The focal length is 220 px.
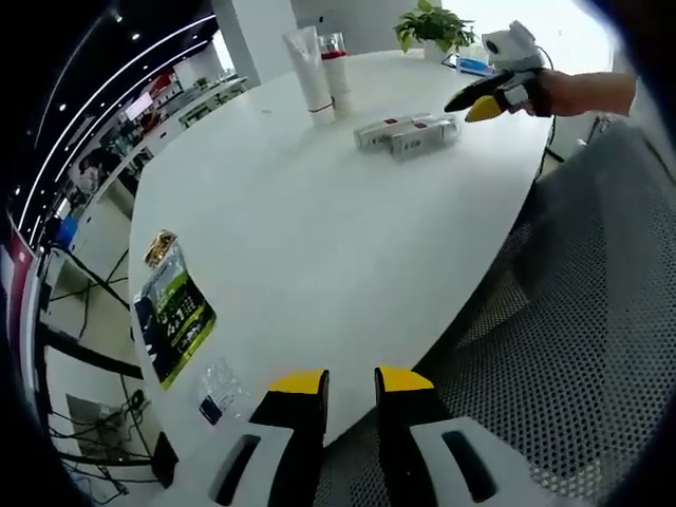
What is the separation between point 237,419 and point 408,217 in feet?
0.736

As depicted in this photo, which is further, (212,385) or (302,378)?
(212,385)

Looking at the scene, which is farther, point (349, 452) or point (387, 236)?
point (387, 236)

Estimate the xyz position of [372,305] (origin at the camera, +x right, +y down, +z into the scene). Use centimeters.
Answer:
(1.8, 2.8, 15.9)

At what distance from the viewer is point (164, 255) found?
22.8cm

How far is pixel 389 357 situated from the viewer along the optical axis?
13.8 cm

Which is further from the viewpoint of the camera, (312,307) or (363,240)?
(363,240)

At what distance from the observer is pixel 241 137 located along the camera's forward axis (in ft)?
1.200

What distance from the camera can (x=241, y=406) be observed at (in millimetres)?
131

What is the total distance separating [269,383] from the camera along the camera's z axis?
0.139m

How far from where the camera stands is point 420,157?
0.236 meters

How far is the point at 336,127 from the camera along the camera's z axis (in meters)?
0.305

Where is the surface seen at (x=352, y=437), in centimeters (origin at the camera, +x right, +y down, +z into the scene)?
(0.3, 11.2, 11.4)

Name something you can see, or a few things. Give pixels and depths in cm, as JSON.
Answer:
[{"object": "tabletop", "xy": [316, 222], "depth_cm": 20.6}]

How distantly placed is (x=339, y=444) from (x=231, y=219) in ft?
0.813

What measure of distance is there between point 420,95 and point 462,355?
492 mm

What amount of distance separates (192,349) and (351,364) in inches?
5.76

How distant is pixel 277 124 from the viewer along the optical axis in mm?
363
